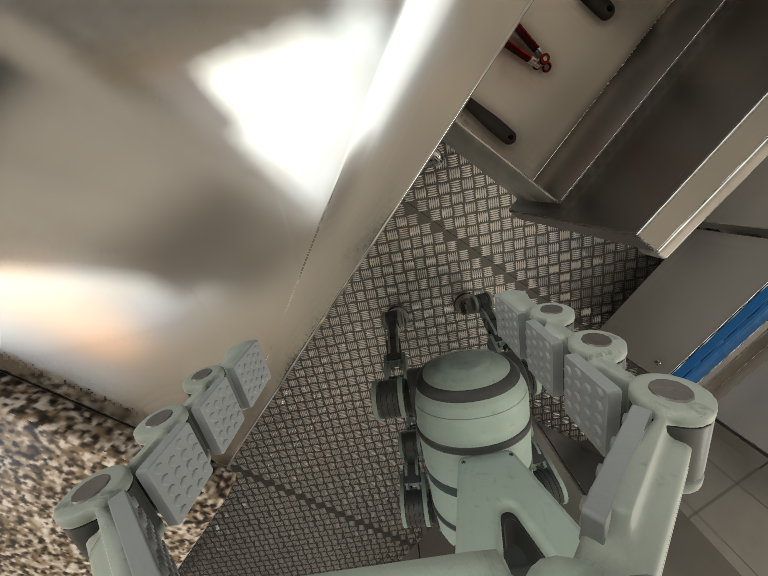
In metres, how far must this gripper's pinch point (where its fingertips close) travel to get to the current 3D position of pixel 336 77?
0.20

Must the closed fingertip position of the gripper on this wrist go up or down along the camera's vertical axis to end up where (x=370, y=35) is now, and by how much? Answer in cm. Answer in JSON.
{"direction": "up", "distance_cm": 20.6}

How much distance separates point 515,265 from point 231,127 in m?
1.12

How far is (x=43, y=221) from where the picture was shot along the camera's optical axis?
0.25 metres

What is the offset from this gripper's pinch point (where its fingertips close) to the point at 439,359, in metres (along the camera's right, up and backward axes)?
(0.131, -0.141, -0.541)

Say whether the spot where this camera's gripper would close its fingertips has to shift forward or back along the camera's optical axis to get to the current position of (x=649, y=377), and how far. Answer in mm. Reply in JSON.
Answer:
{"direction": "back", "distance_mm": 74}

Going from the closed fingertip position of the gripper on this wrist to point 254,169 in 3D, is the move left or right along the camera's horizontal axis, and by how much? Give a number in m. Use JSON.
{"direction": "left", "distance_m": 0.102}

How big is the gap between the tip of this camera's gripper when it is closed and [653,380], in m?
0.10

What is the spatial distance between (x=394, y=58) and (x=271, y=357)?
0.28 meters

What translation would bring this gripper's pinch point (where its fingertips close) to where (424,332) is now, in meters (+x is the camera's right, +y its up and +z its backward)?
(0.172, -0.162, -1.096)

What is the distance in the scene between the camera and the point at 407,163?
24.3cm

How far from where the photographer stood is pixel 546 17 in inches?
19.58

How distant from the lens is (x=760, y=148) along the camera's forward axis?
0.28 meters

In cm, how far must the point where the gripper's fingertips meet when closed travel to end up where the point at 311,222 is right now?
14.8

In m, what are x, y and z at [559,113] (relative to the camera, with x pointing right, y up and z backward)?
(0.320, 0.319, -0.544)

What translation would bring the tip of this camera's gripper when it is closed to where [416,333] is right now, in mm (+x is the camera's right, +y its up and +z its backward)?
(139, -166, -1097)

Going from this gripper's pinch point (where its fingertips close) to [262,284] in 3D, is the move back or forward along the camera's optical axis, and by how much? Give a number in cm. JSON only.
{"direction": "forward", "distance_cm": 12.7}

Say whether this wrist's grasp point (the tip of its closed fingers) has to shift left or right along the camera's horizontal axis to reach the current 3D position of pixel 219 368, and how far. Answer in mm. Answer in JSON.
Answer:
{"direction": "left", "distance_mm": 65}

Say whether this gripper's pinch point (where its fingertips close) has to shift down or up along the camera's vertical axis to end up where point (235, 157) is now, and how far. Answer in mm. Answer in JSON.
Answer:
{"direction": "up", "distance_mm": 129}

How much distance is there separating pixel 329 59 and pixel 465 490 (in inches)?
26.27
